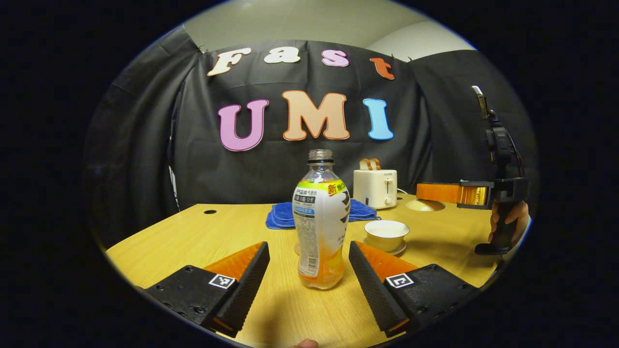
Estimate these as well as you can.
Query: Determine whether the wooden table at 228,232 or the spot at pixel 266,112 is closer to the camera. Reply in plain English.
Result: Of the wooden table at 228,232 and the spot at pixel 266,112, the shallower in depth is the wooden table at 228,232.
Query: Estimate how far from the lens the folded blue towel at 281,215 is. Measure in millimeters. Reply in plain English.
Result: In camera coordinates, the folded blue towel at 281,215 has a depth of 445 millimeters.
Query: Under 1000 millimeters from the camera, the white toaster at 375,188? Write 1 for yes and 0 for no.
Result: 1
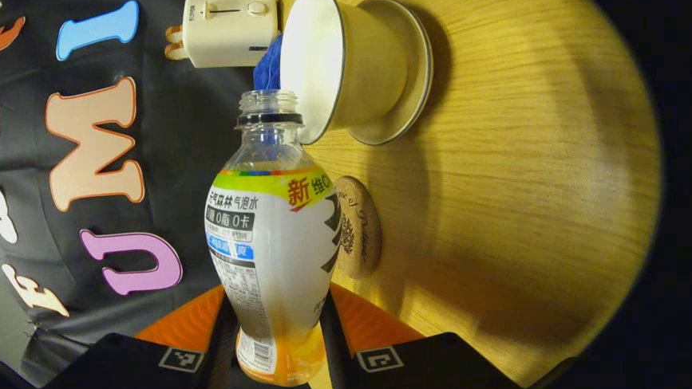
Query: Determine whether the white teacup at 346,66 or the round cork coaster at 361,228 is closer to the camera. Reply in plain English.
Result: Of the white teacup at 346,66 and the round cork coaster at 361,228, the shallower in depth is the white teacup.
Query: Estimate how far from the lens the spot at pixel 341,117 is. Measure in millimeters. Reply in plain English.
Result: In camera coordinates, the spot at pixel 341,117 has a depth of 100 millimeters.
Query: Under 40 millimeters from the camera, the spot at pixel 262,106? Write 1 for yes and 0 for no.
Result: 0
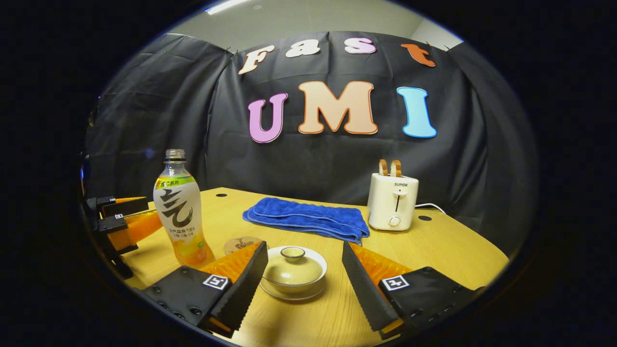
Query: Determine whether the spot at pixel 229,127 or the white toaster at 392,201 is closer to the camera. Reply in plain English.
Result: Of the spot at pixel 229,127 and the white toaster at 392,201, the shallower in depth is the white toaster at 392,201.
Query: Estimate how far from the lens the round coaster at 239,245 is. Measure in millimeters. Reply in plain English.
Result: In camera coordinates, the round coaster at 239,245 has a depth of 264 millimeters.
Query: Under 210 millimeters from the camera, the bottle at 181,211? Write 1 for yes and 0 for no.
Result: 1
